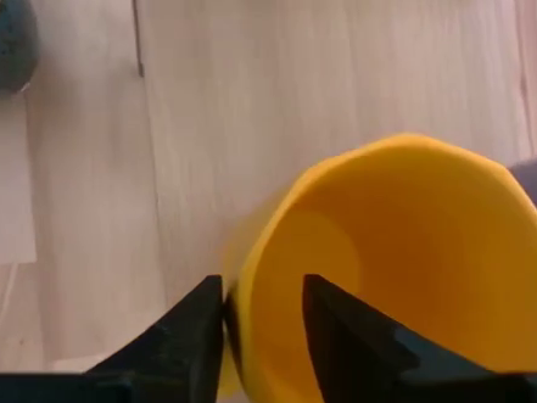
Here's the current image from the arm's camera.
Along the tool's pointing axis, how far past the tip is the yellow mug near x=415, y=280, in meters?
The approach-axis offset between the TCP and the yellow mug near x=415, y=280 is 0.033 metres.
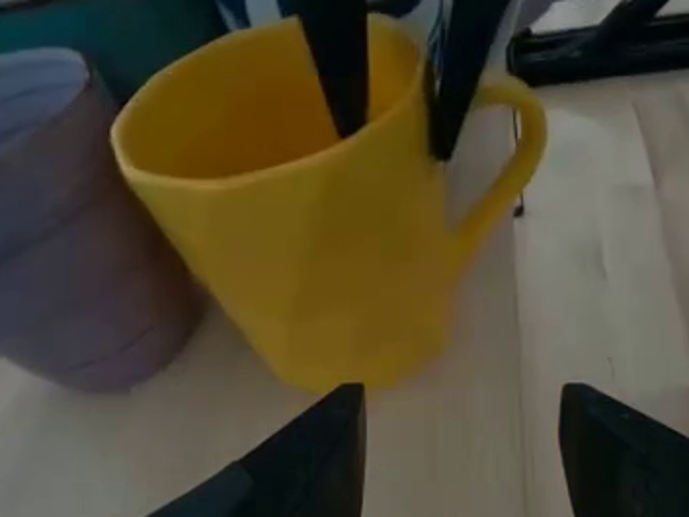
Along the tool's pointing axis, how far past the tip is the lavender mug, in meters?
The approach-axis offset between the TCP and the lavender mug is 0.067 metres.
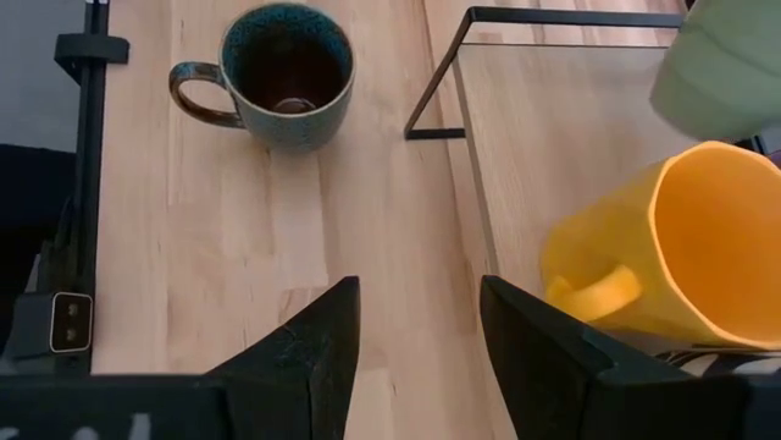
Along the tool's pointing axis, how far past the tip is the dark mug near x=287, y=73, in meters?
The approach-axis offset between the TCP and the dark mug near x=287, y=73 is 0.291 metres.
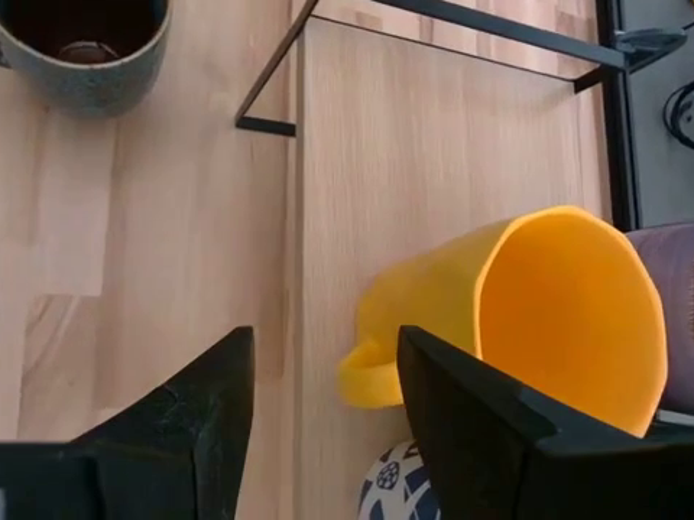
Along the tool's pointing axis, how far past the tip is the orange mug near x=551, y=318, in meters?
The approach-axis offset between the TCP and the orange mug is 0.090 metres.
